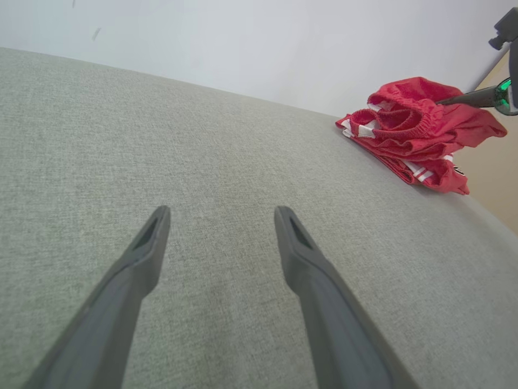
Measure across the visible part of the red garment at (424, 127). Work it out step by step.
True size ~ 13.2 cm
Opposite edges: (393, 170), (454, 87)
Size in pixels = sqrt((454 - 393)**2 + (170 - 87)**2) = 103 px
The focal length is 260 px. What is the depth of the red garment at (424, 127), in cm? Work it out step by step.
Depth = focal length * true size / size in pixels = 260 * 13.2 / 103 = 33.3 cm
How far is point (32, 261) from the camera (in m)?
0.11
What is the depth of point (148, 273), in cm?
7.6
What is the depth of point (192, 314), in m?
0.12
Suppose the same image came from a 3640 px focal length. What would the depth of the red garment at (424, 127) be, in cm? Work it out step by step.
Depth = focal length * true size / size in pixels = 3640 * 13.2 / 103 = 466.5 cm
